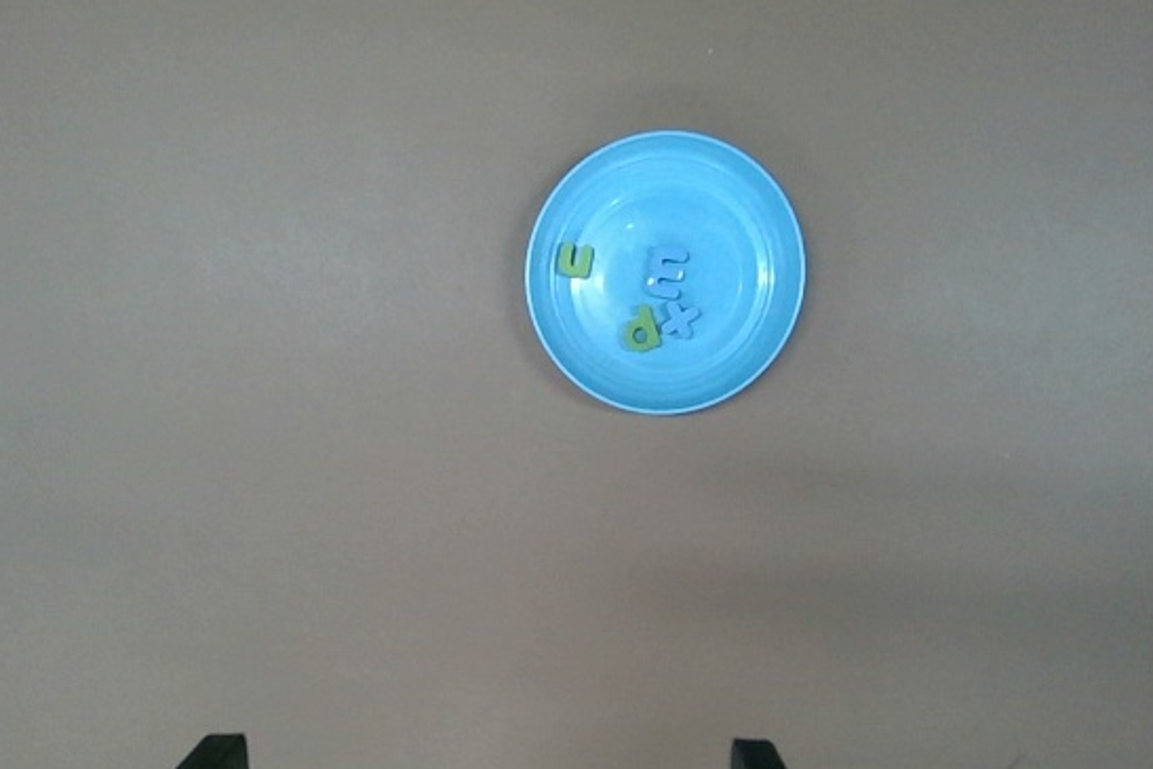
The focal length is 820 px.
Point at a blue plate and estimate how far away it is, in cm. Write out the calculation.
Location: (667, 247)
Edges: (665, 131), (665, 413)
Apparent size = 413 − 131 = 282 px
Actual size ≈ 20.0 cm
Distance from the camera = focal length × actual size ÷ apparent size = 820 × 20.0 ÷ 282 = 58.2 cm
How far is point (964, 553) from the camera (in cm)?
62.8
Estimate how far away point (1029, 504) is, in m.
0.619
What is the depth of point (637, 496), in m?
0.638
